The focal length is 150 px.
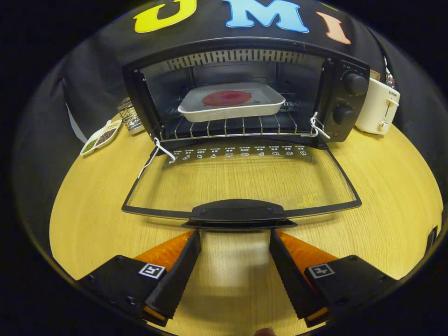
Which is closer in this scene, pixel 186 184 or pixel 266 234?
pixel 266 234

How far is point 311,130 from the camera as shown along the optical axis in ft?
0.576

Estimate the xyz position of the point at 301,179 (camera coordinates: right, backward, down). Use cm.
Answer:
(9.9, -17.6, 1.5)

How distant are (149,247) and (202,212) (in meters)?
0.103

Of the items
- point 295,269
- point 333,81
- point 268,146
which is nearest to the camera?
point 295,269

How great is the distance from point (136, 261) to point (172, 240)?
51mm

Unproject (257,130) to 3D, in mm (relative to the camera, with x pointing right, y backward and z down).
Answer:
(44, -200, -59)

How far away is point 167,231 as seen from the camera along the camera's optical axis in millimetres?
160

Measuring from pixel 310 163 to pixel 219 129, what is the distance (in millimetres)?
140

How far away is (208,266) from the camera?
0.129 m

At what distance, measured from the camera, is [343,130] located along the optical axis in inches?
7.13

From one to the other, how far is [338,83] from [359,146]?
16.0cm

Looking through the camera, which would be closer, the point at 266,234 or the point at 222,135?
the point at 266,234

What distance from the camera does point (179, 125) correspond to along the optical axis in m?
0.232

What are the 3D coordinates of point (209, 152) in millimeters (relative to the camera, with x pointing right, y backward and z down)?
(-21, -226, -26)

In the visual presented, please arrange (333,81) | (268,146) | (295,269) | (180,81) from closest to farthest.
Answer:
(295,269) → (333,81) → (268,146) → (180,81)

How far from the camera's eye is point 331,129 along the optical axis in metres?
0.187

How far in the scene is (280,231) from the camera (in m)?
0.130

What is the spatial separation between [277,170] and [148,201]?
182 mm

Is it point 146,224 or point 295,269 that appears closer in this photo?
point 295,269

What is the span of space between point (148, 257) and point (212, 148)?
186 mm

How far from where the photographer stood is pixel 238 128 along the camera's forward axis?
0.666ft

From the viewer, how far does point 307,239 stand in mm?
129
